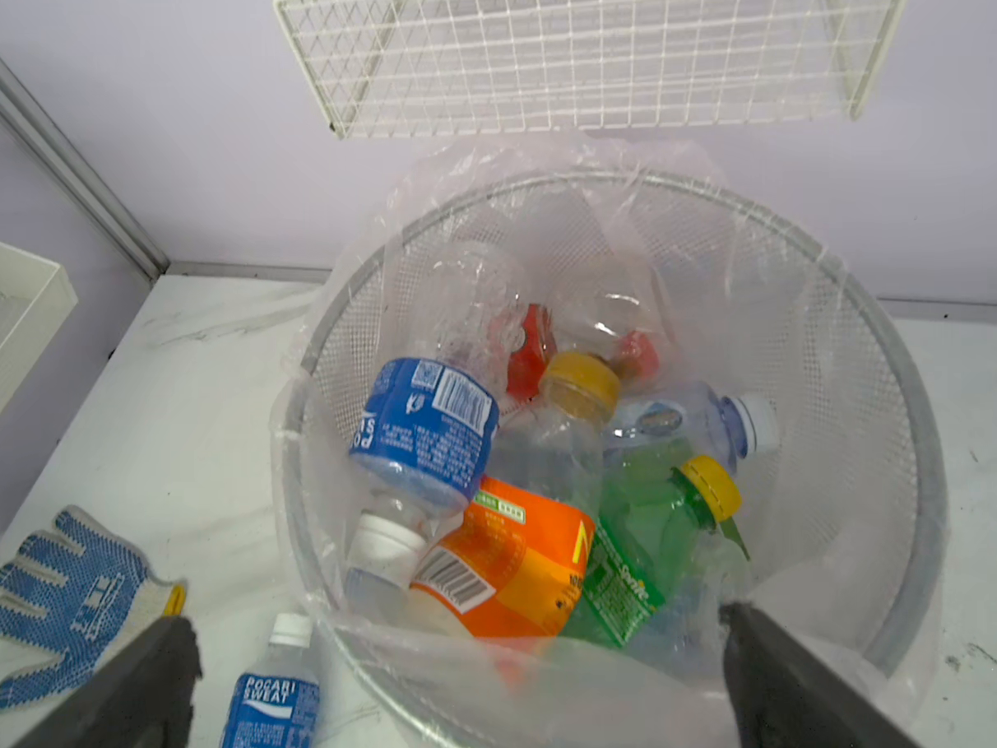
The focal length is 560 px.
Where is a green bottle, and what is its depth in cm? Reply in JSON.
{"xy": [655, 515], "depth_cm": 26.9}
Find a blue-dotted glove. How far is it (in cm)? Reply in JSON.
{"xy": [85, 597], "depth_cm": 52.9}
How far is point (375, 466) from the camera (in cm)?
25.0
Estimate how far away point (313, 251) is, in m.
0.71
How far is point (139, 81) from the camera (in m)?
0.56
